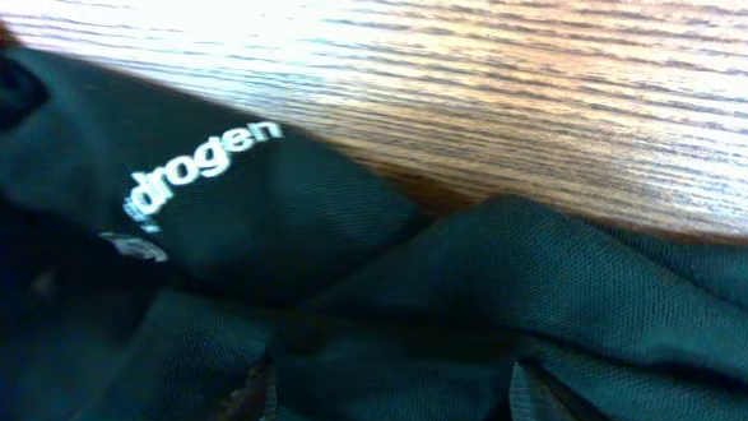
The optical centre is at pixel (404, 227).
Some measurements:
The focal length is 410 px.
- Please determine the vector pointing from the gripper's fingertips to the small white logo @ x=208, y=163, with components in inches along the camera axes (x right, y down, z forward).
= [-2.1, -2.1, 0.7]
